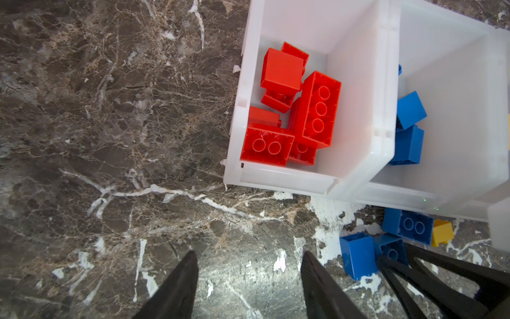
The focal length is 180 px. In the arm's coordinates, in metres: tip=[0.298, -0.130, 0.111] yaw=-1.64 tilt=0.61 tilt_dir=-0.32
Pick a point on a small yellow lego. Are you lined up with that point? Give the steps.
Small yellow lego: at (443, 229)
Spot straight below the gripper: (230, 220)
Gap right in the image: about 0.263 m
Gap up in the image: about -0.017 m
Image right, in the arm's axes = (cos(yaw), sin(yaw)) = (cos(-1.64), sin(-1.64)) = (-0.069, -0.998)
Image up, in the arm's axes = (-sin(yaw), cos(yaw)) = (0.998, -0.069)
Move = gap right * image right + gap up * image up = 0.263 * (-0.069, -0.998) + (-0.017) * (0.998, -0.069) = (-0.035, -0.261) m
New position = tip + move = (0.298, -0.130) + (-0.035, -0.261) = (0.263, -0.391) m
Length of the move = sqrt((-0.035)^2 + (-0.261)^2) = 0.263 m
Lined up (within 0.02 m)? 0.263 >= 0.02, so no
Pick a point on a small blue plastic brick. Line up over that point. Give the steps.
Small blue plastic brick: at (356, 244)
Spot straight below the gripper: (230, 220)
Gap right in the image: about 0.141 m
Gap up in the image: about -0.026 m
Image right, in the arm's axes = (cos(yaw), sin(yaw)) = (cos(-1.64), sin(-1.64)) = (-0.069, -0.998)
Image up, in the arm's axes = (-sin(yaw), cos(yaw)) = (0.998, -0.069)
Move = gap right * image right + gap up * image up = 0.141 * (-0.069, -0.998) + (-0.026) * (0.998, -0.069) = (-0.036, -0.139) m
New position = tip + move = (0.298, -0.130) + (-0.036, -0.139) = (0.262, -0.269) m
Length of the move = sqrt((-0.036)^2 + (-0.139)^2) = 0.144 m
Lined up to begin with (within 0.02 m)? 0.144 >= 0.02, so no
